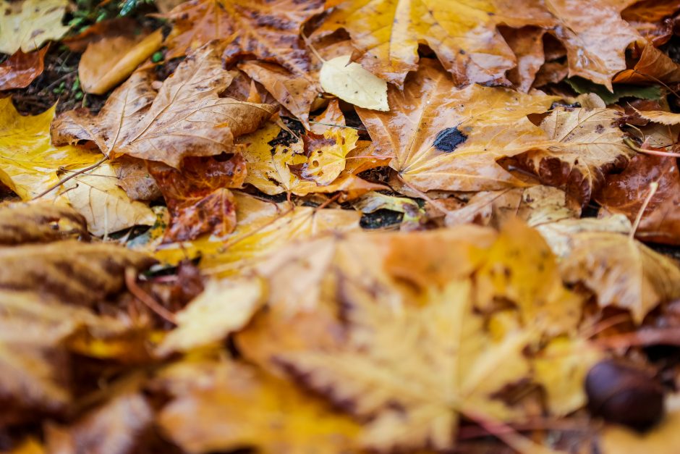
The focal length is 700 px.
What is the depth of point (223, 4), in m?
0.443
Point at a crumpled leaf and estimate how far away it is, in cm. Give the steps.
Pixel: (166, 116)
Endpoints: (53, 133), (268, 105)
Span in the image = sqrt((268 - 53)^2 + (133 - 105)^2) = 217 px
Real span: about 12.0 cm
Depth = focal length * real span / span in the image = 700 * 12.0 / 217 = 38.7 cm
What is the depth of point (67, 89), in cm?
44.2
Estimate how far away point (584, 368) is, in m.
0.268
